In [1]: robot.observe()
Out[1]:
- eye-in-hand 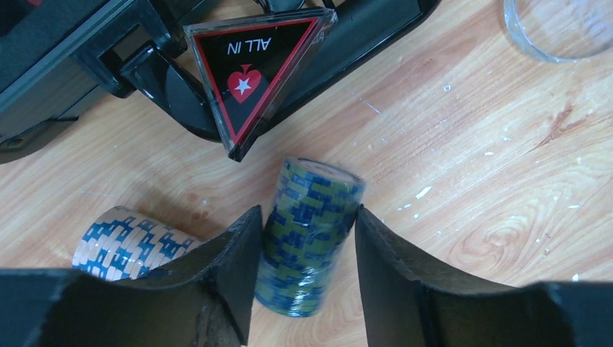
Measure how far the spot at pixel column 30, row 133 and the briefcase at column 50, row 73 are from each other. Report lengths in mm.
48 millimetres.
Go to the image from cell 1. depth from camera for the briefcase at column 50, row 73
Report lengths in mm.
113 millimetres.
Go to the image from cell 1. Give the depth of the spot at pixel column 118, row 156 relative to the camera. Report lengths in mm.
170 millimetres.
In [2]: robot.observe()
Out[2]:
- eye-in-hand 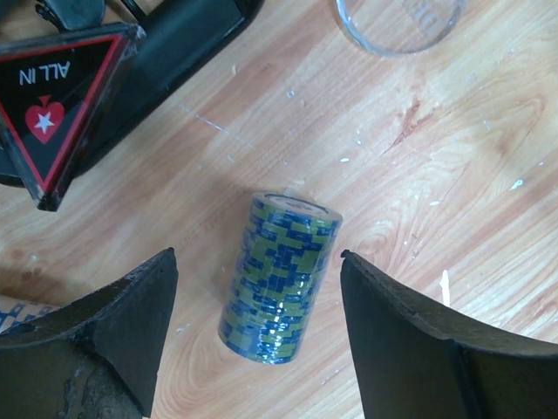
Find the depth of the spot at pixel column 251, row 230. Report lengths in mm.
149 millimetres.
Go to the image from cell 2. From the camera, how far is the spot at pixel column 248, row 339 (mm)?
156 millimetres.
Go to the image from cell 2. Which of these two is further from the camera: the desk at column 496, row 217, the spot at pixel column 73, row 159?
The desk at column 496, row 217.
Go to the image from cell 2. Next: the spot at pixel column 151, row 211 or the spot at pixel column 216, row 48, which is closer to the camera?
The spot at pixel column 216, row 48.
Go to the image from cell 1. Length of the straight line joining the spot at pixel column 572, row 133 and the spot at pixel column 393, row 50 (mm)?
100 millimetres.
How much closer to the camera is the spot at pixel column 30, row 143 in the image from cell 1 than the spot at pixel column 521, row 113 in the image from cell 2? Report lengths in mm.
45 millimetres.
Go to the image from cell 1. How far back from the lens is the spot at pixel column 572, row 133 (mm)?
155 millimetres.
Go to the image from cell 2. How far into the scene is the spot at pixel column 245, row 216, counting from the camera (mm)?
182 millimetres.
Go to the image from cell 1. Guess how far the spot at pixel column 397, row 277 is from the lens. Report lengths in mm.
76 millimetres.
